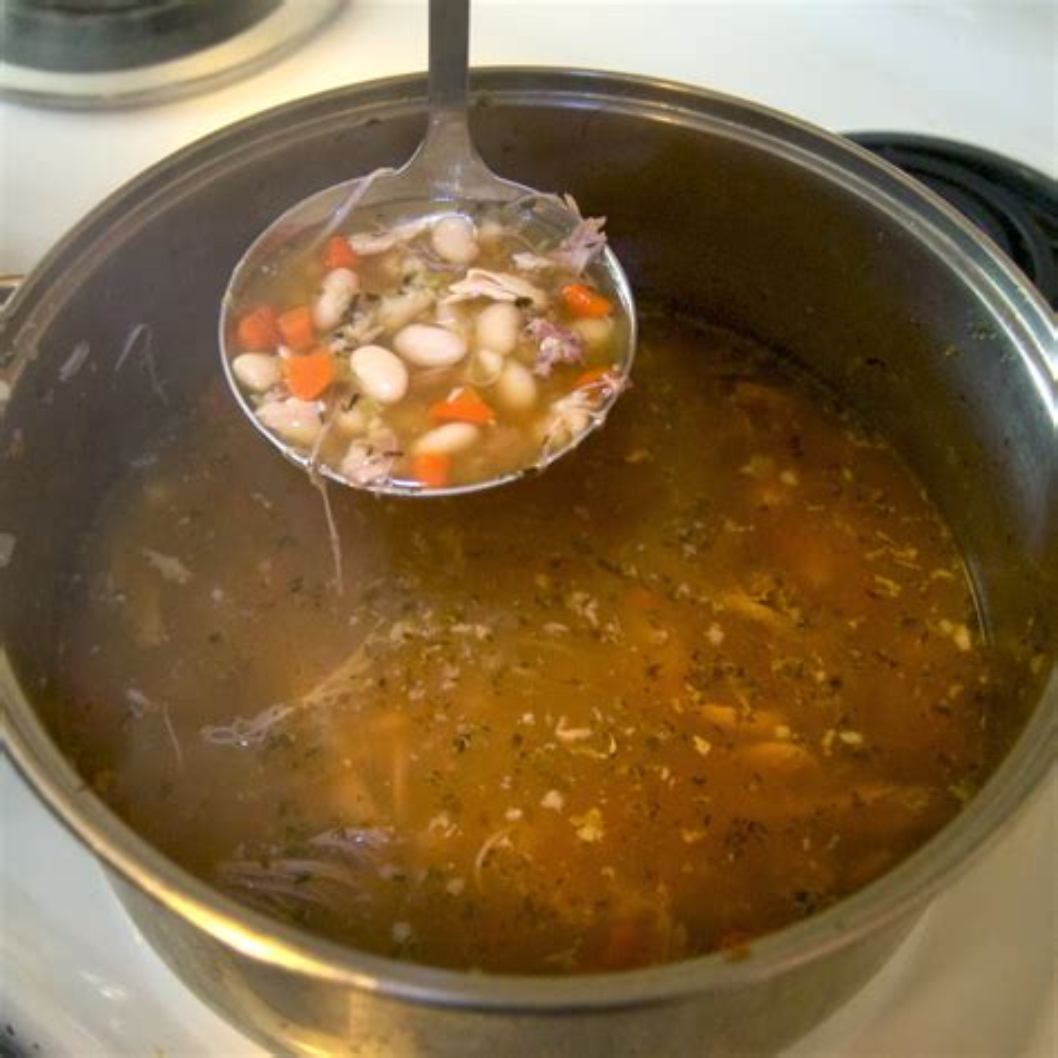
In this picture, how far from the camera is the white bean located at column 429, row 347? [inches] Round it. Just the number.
18

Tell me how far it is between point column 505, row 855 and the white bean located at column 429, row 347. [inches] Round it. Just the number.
4

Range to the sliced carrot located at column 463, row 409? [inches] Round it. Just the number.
18

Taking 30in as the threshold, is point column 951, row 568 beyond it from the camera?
no

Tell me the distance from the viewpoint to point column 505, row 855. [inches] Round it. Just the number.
17

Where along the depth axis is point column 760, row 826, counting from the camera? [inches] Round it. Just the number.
17

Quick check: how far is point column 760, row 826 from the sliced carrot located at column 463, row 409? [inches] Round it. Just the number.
4

